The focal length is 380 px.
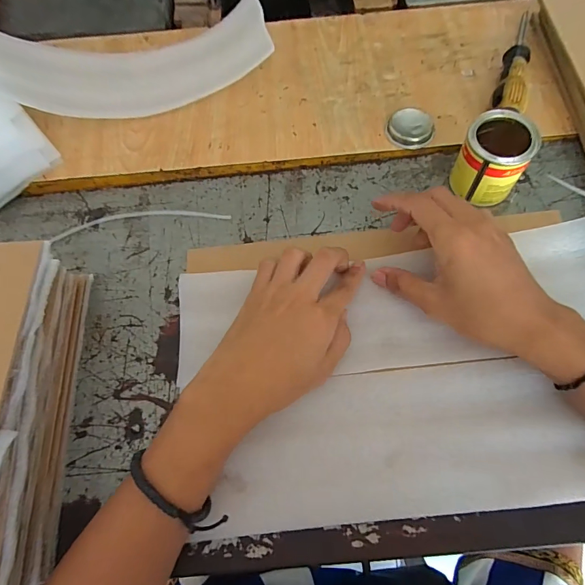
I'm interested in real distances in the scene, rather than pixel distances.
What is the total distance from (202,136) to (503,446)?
15.58 inches

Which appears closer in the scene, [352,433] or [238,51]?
[352,433]

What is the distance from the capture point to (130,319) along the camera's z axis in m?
0.340

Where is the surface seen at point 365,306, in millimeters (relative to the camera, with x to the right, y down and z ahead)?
(62, 12, 316)

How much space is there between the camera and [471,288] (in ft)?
0.840

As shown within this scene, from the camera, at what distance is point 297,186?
38.3 centimetres

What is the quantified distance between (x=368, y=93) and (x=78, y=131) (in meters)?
0.311

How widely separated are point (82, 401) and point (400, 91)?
43.4 centimetres

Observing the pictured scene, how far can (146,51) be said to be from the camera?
47.0cm

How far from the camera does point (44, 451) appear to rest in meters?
0.276

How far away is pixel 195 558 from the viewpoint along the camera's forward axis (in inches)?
10.04

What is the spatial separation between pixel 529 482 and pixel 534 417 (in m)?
0.046

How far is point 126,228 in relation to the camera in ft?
1.253

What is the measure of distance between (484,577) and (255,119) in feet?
2.094

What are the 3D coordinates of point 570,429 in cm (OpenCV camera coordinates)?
(19.9, 9.9, 25.5)

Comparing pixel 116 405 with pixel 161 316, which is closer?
pixel 116 405

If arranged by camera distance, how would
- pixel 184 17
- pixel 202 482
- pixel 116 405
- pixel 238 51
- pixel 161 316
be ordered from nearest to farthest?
pixel 202 482 → pixel 116 405 → pixel 161 316 → pixel 238 51 → pixel 184 17

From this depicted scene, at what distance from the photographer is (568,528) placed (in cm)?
24.5

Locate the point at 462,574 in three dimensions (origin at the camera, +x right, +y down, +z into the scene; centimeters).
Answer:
(23.3, 38.8, 48.3)

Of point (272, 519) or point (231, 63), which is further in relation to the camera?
point (231, 63)

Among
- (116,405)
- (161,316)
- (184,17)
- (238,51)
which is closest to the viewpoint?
(116,405)

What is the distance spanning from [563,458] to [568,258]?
6.20 inches

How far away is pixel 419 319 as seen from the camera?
0.303 metres
